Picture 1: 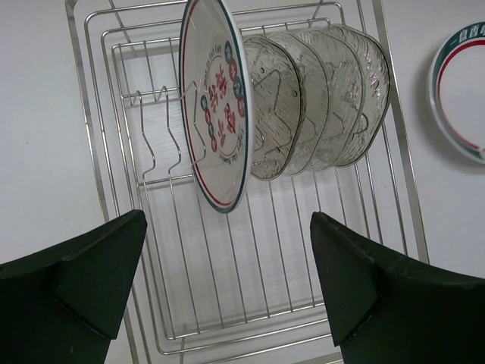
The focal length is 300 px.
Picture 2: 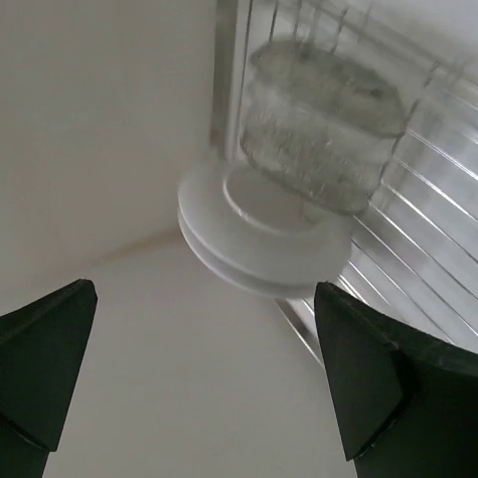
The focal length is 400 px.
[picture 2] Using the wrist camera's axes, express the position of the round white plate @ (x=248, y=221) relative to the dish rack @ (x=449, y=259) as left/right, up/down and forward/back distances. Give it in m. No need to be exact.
0.19 left / 0.04 up / 0.01 forward
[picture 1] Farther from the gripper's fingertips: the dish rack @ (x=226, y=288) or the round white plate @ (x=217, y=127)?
dish rack
